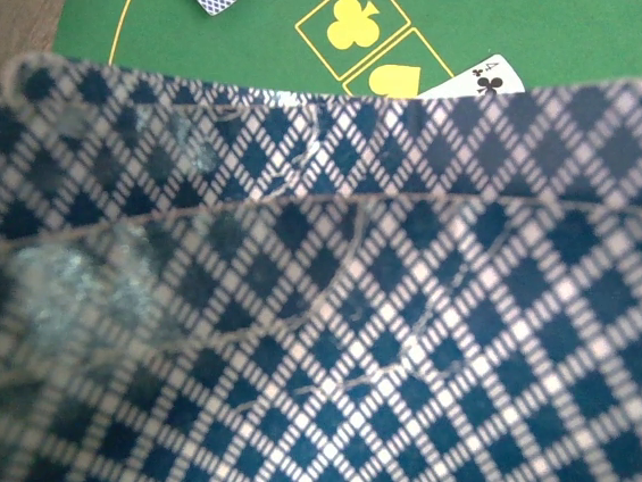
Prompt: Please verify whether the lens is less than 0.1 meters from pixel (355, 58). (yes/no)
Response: No.

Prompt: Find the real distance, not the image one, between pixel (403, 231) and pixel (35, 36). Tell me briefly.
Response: Measured point to point, pixel (403, 231) and pixel (35, 36) are 0.318 meters apart.

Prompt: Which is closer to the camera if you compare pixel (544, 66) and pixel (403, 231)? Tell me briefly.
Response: Out of pixel (544, 66) and pixel (403, 231), closest to the camera is pixel (403, 231).

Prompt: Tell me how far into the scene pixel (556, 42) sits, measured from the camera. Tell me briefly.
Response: Pixel (556, 42) has a depth from the camera of 0.262 meters.

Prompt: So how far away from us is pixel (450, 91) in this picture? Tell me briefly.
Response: In camera coordinates, pixel (450, 91) has a depth of 0.263 meters.

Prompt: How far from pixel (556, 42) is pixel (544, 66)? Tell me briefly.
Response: The estimated distance from pixel (556, 42) to pixel (544, 66) is 0.015 meters.

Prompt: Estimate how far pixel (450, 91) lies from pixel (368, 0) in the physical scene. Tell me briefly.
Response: Taking depth into account, pixel (368, 0) and pixel (450, 91) are 0.073 meters apart.

